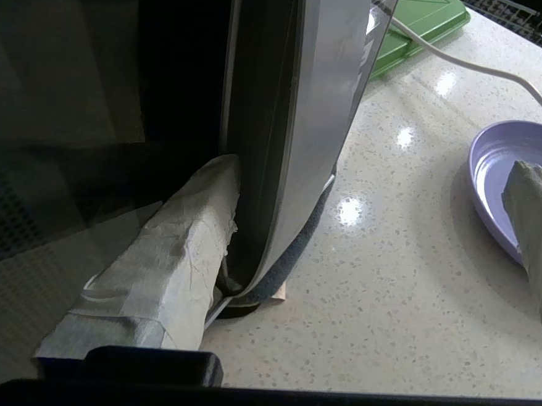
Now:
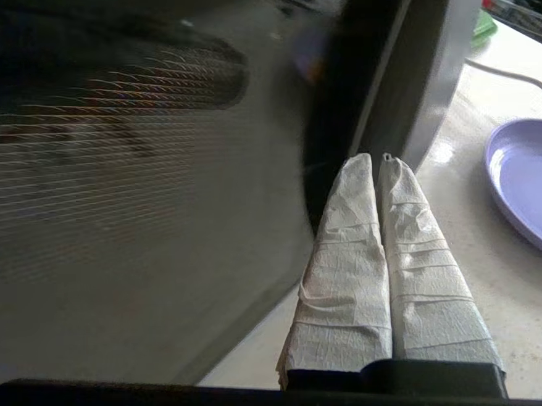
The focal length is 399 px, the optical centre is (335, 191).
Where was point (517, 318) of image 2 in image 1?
[517, 360]
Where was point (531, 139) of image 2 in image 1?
[516, 143]
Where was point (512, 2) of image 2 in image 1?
out of view
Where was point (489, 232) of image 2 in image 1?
[478, 256]
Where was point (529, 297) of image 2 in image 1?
[527, 332]
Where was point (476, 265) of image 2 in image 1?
[468, 298]
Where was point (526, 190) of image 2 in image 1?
hidden
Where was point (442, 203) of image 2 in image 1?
[425, 225]
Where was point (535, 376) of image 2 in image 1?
out of view
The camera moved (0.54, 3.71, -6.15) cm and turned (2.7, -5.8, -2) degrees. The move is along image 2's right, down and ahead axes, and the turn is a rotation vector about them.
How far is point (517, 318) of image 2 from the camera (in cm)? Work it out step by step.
Same point in image 1: (517, 360)
Lens distortion: small
Corrected for the turn = (517, 360) rotated by (-2.7, 5.8, 2) degrees = (566, 400)
Parallax in y = 400 − 318 = 82 px
Pixels from centre = 400 − 191 = 209 px
Depth = (focal length × move down − pixels from centre × move ahead) / parallax = (399 × 3.71 − 209 × (-6.15)) / 82 = (1480.29 − (-1285.35)) / 82 = 2765.64 / 82 = 33.7 cm
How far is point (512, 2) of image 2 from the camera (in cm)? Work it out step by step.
Same point in image 1: out of view, so can't triangulate
Depth ≈ 105.0 cm
